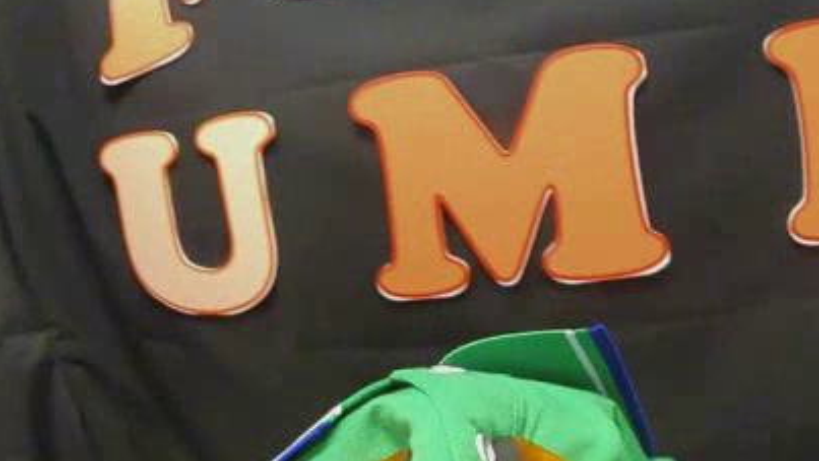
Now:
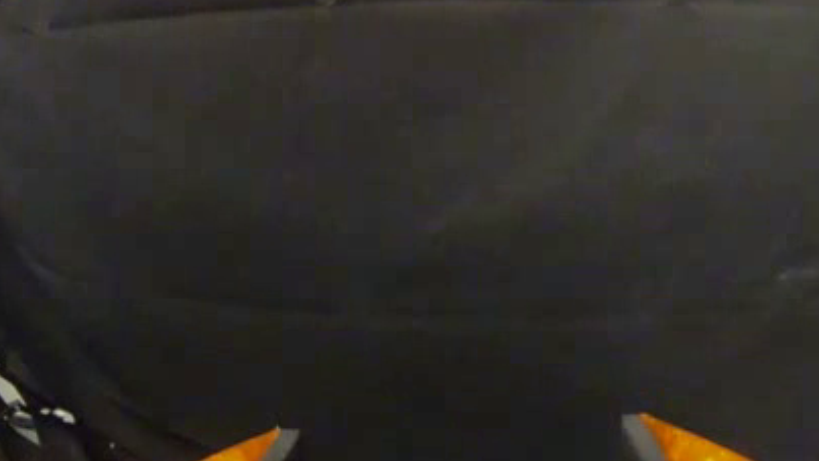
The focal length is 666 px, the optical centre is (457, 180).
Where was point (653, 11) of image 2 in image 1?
[773, 312]
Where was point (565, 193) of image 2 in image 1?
[722, 448]
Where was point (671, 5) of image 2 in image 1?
[785, 305]
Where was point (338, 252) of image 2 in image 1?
out of view
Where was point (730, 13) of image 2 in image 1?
out of view
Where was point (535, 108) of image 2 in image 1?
[696, 393]
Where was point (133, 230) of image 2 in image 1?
out of view
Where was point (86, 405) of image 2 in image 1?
out of view
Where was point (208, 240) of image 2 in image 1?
out of view
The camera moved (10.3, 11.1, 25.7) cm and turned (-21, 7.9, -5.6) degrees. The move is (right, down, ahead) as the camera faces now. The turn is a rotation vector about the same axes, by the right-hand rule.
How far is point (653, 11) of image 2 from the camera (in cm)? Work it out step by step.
Same point in image 1: (773, 312)
Lens distortion: too large to triangulate
Depth by eye ≈ 59.2 cm
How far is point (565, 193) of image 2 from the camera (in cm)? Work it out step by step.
Same point in image 1: (722, 448)
Lens distortion: too large to triangulate
Depth by eye ≈ 67.0 cm
